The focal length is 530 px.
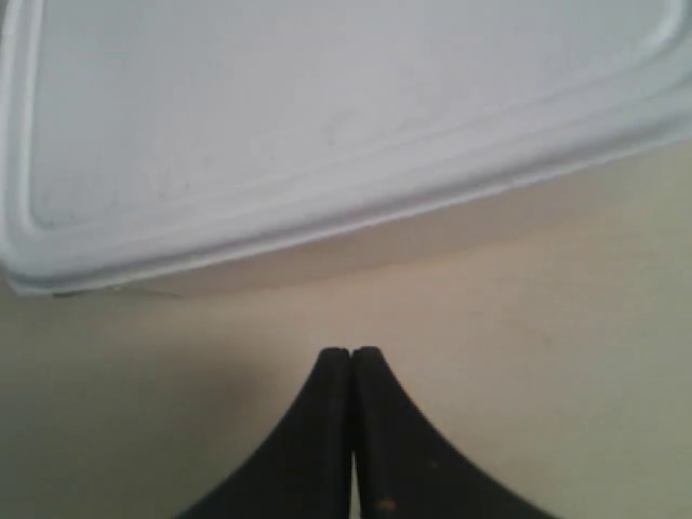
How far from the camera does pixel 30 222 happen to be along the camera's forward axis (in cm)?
15.8

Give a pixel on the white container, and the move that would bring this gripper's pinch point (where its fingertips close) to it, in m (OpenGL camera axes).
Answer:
[325, 108], offset (-0.006, 0.065, -0.008)

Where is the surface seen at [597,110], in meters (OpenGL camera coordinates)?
(0.048, 0.024, -0.102)

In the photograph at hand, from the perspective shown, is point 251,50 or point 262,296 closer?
point 251,50

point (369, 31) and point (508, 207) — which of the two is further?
point (508, 207)

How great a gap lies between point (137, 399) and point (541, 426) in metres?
0.147

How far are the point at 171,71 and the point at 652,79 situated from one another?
12.1 centimetres

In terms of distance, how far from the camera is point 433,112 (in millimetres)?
116

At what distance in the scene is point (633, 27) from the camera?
0.103 m

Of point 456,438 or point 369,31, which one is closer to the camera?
point 369,31

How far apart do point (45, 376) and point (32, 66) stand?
0.129 metres

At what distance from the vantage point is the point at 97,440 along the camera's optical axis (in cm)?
21.1

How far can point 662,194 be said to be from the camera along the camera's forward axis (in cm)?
15.3

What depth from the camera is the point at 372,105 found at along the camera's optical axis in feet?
0.404

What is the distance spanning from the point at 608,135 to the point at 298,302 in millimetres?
119

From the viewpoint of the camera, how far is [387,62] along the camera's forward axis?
12.5cm

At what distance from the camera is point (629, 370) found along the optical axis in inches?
5.70

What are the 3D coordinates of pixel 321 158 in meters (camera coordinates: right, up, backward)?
(-0.005, 0.019, -0.125)
